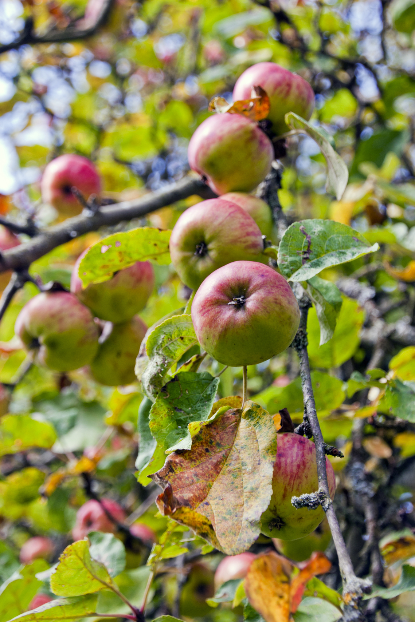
(1) Give an estimate of the distance between the thick branch at pixel (337, 537) and the brown withered leaf at pixel (222, 478). Use centimetres. Number only.
Solution: 8.3
(2) Give an estimate of the distance between the point at (206, 531) and the apple at pixel (245, 313). Use centimetres. Number only.
Solution: 12.6
(3) Give an estimate of the distance between the point at (349, 238) and the point at (107, 251). Use centimetres. Number only.
Solution: 17.8
